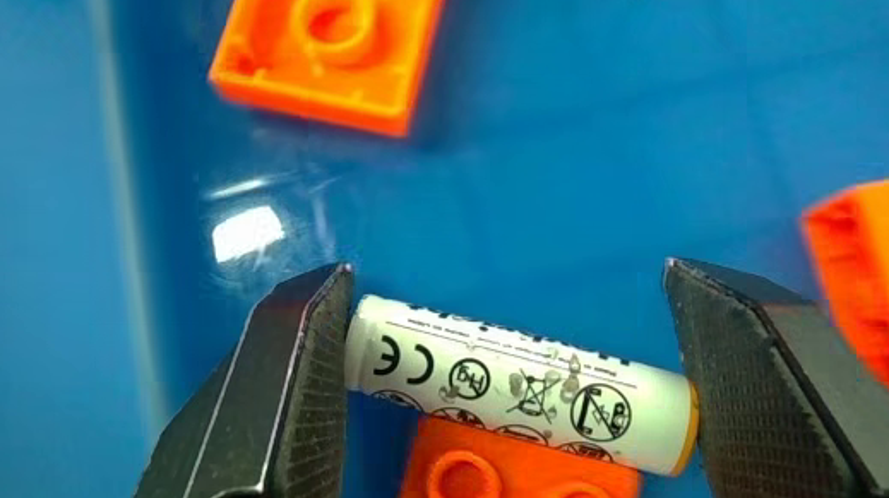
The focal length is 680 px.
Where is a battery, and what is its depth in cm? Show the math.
Pixel: (511, 382)
Edge pixels: (347, 339), (695, 432)
Span in the image = sqrt((695 - 347)^2 + (432 - 339)^2) = 360 px
True span ≈ 5.1 cm
Distance from the camera = focal length * true span / span in the image = 680 * 5.1 / 360 = 9.6 cm
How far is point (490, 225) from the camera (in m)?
0.113
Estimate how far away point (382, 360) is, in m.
0.096
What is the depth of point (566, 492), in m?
0.095
